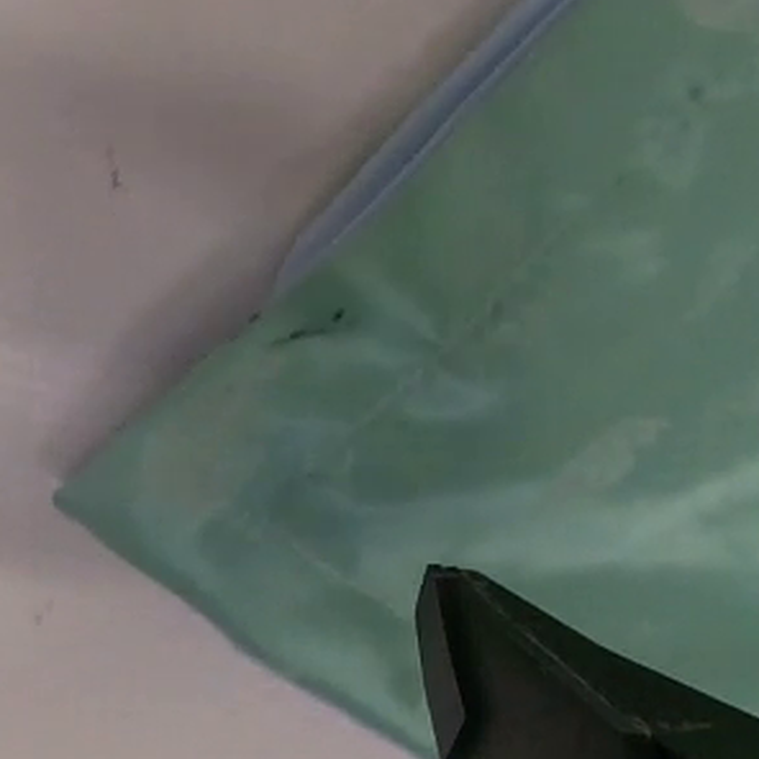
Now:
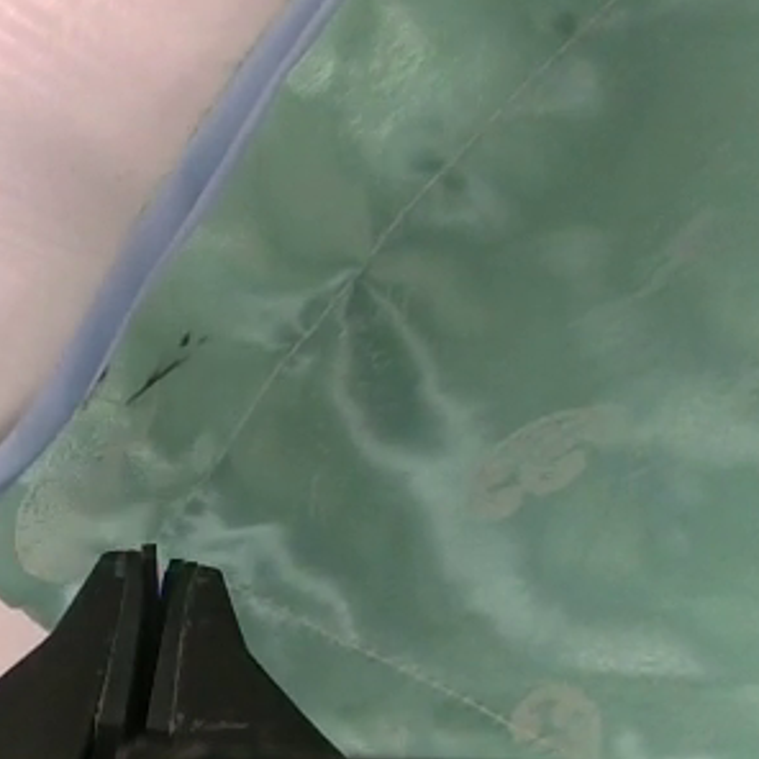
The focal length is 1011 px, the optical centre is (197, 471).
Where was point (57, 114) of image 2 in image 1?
out of view
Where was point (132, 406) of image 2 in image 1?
moved
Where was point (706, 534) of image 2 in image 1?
[318, 573]
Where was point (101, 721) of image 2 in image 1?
on the gripper
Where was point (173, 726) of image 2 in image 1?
on the gripper
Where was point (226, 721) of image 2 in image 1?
on the gripper
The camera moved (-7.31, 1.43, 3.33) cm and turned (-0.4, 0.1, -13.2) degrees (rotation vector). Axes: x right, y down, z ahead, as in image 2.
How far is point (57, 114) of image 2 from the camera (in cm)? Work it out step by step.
Same point in image 1: out of view, so can't triangulate
Depth ≈ 14.2 cm
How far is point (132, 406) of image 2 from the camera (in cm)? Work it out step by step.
Same point in image 1: it moved, so can't triangulate
Depth ≈ 16.7 cm
